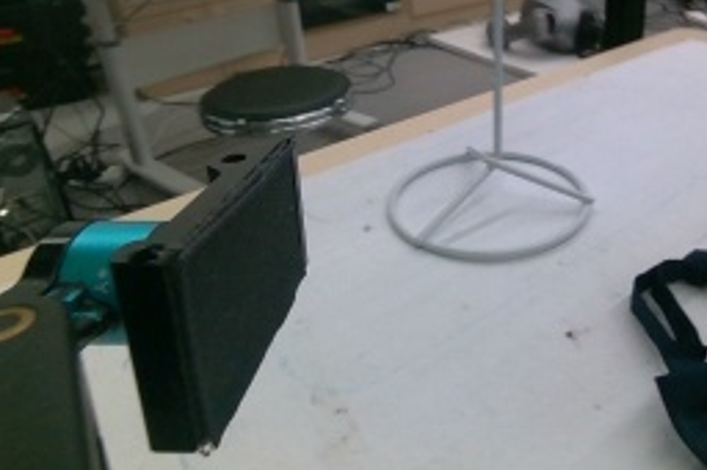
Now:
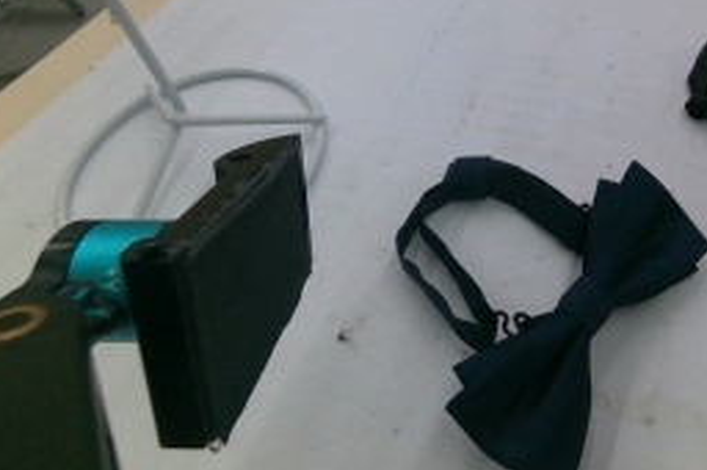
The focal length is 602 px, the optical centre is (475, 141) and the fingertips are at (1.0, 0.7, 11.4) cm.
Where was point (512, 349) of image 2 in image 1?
out of view
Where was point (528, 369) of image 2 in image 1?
out of view
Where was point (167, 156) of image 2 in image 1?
[470, 190]
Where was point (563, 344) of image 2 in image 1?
out of view
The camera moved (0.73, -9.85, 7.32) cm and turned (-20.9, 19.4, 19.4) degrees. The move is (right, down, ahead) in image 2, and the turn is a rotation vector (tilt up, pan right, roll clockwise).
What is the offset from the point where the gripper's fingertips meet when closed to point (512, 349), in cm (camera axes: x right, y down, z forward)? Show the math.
Match in image 1: out of view, so can't triangulate
Depth ≈ 20.4 cm
Right of the camera = (x − centre x) × depth / focal length = (512 − 475) × 20.4 / 602 = 1.3 cm
Down from the camera = (y − centre y) × depth / focal length = (349 − 141) × 20.4 / 602 = 7.0 cm
Offset = (right, down, depth) − fingertips = (1.3, 7.0, 20.4) − (1.0, 0.7, 11.4) = (0.3, 6.3, 9.0) cm
Is that point where the fingertips would close? no
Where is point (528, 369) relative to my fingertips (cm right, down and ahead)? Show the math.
Match in image 1: out of view, so can't triangulate
Depth ≈ 20.3 cm
Right of the camera = (x − centre x) × depth / focal length = (528 − 475) × 20.3 / 602 = 1.8 cm
Down from the camera = (y − centre y) × depth / focal length = (369 − 141) × 20.3 / 602 = 7.7 cm
Offset = (right, down, depth) − fingertips = (1.8, 7.7, 20.3) − (1.0, 0.7, 11.4) = (0.8, 7.0, 8.9) cm
Is that point where the fingertips would close? no
